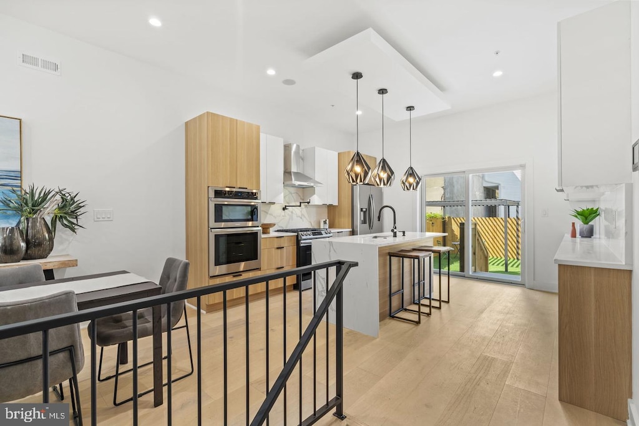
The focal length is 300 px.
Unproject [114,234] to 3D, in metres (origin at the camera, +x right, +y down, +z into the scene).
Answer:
(-2.25, 0.23, 3.26)

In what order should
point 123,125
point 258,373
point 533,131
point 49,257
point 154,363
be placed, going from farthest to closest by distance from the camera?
point 533,131, point 123,125, point 49,257, point 258,373, point 154,363

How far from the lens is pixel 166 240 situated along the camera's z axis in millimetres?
3672

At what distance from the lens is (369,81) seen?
336 centimetres

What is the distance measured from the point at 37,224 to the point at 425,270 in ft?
13.8

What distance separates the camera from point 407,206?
19.2 feet

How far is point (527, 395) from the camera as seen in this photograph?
1.92m

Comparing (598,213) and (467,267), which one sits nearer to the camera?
(598,213)

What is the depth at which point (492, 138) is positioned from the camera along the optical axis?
4.88 meters

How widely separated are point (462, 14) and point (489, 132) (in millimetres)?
2778

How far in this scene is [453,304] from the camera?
3.79 meters

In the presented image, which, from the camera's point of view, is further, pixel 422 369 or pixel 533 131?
pixel 533 131

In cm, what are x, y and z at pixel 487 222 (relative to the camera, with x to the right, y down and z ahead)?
(289, 16, 510)

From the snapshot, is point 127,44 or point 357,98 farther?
point 357,98

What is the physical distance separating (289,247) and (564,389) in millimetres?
3375

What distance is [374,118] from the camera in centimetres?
562

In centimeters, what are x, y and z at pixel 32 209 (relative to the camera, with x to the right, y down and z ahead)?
(-251, -3, 260)

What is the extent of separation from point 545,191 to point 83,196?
19.6 feet

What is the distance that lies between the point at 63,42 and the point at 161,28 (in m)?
1.04

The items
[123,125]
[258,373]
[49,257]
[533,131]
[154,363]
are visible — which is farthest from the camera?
[533,131]

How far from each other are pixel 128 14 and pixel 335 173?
3778 millimetres

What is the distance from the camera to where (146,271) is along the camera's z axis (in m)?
3.51

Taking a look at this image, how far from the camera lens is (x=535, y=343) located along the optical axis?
8.74 feet
